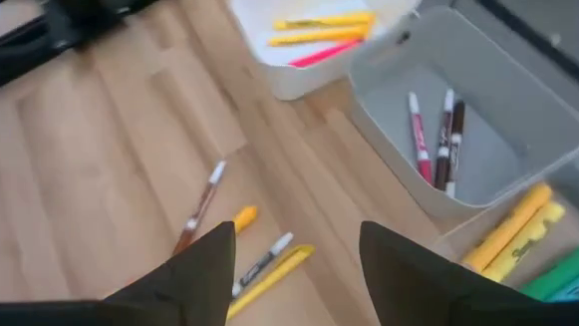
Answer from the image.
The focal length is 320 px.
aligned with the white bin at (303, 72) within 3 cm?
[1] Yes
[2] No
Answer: 2
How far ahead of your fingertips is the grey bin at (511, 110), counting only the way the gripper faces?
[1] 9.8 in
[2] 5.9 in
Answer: 1
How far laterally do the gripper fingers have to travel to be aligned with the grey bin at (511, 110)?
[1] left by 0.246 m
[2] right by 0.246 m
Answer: 2
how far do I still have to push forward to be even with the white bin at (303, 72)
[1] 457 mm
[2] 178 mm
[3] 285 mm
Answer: 3
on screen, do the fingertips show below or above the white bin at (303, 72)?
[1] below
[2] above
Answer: 1
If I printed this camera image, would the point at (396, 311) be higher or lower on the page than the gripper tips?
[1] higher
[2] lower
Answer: 2
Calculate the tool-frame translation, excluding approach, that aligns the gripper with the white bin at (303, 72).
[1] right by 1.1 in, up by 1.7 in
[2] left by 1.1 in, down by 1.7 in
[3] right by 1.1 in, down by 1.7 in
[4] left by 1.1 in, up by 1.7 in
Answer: 1
